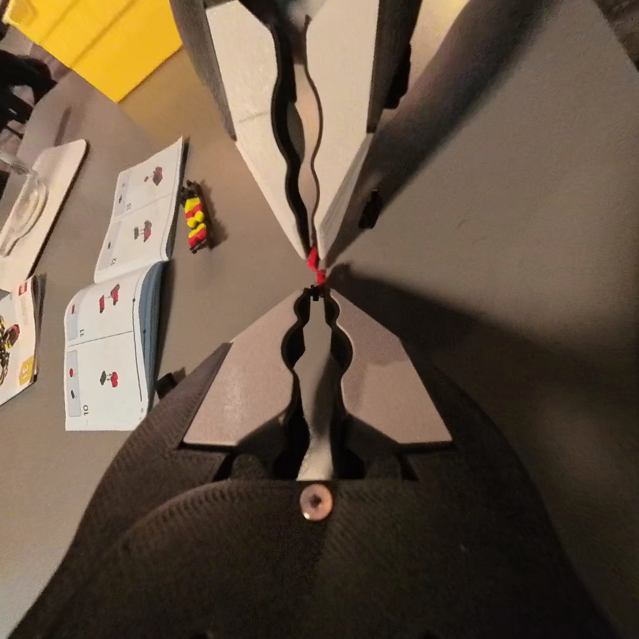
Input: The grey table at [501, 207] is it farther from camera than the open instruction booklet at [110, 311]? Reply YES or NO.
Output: NO
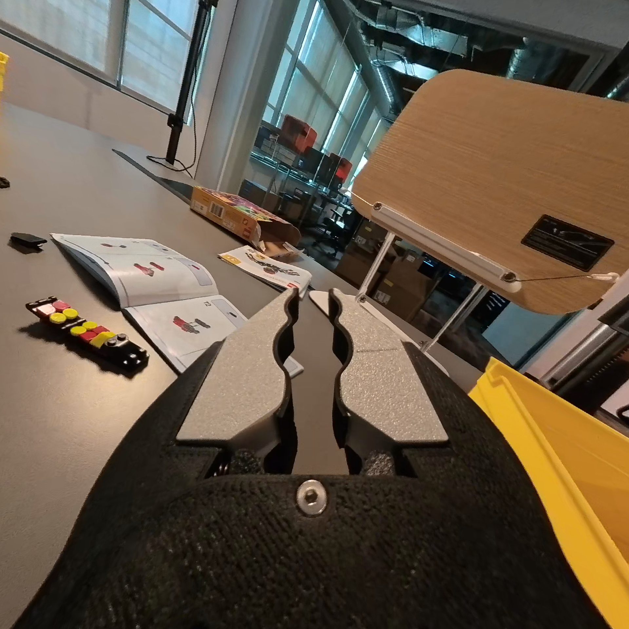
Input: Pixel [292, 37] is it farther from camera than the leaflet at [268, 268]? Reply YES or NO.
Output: YES
